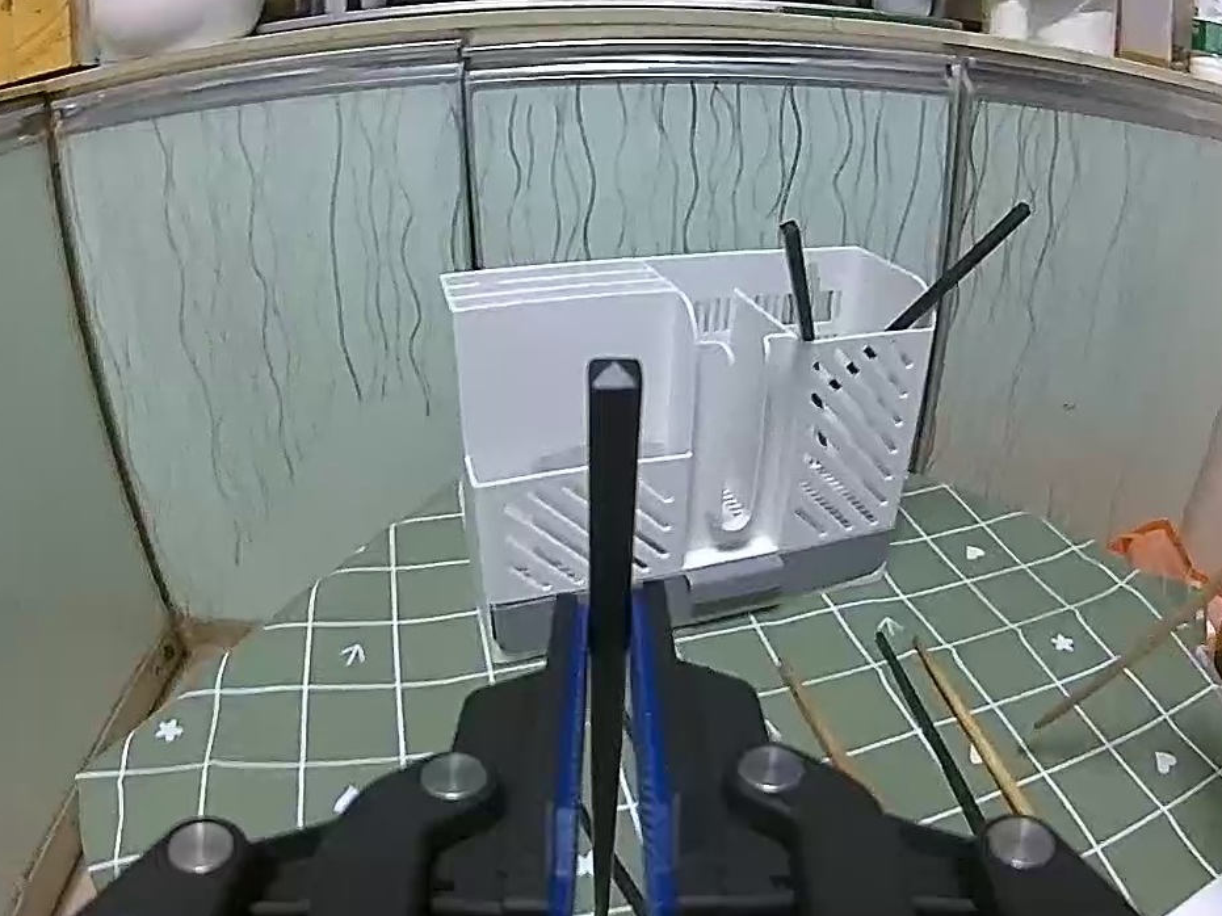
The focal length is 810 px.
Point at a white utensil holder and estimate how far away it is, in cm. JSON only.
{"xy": [772, 446], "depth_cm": 39.8}
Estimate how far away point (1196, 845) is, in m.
0.263
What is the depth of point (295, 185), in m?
0.695
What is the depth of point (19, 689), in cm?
61.5
